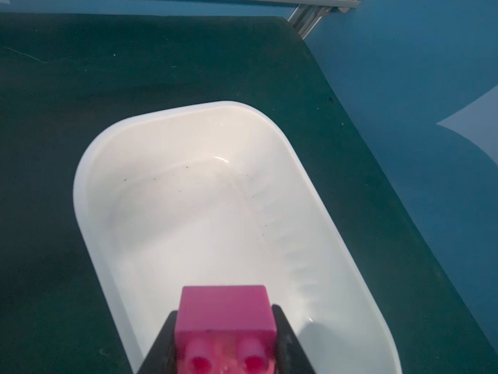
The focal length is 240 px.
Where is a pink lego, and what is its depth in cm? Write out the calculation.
Position in the image: (225, 332)
Endpoints: (174, 329), (276, 329)
Span in pixels = 276 - 174 = 102 px
True span ≈ 3.2 cm
Distance from the camera = focal length * true span / span in pixels = 240 * 3.2 / 102 = 7.5 cm
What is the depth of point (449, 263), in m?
0.35
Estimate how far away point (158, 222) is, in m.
0.19
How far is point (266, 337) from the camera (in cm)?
7.6
